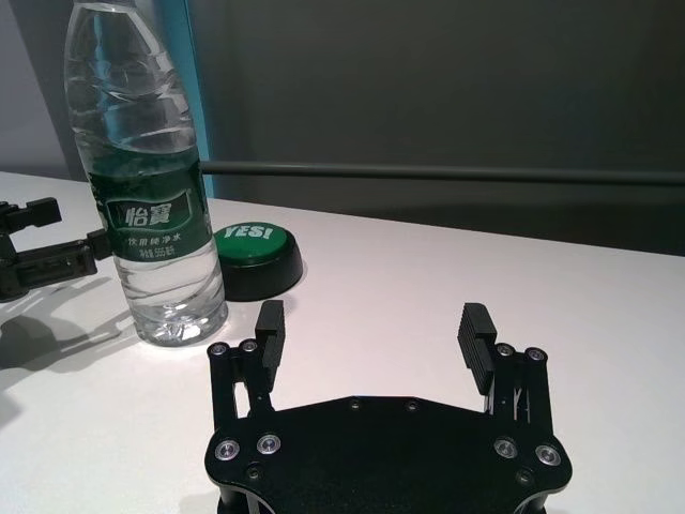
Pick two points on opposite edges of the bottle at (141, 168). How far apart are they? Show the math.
Physical size ≈ 5.9 cm
Endpoints: (90, 183), (197, 154)
Size in the image = √((197 - 90)² + (183 - 154)²) = 111 px
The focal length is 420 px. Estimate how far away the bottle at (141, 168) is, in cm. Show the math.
Depth = focal length × physical size / size in the image = 420 × 5.9 / 111 = 22.3 cm
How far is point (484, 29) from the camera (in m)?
0.759
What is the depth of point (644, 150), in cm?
79.6
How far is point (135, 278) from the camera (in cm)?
25.9
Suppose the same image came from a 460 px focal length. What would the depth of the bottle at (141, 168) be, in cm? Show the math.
Depth = focal length × physical size / size in the image = 460 × 5.9 / 111 = 24.5 cm
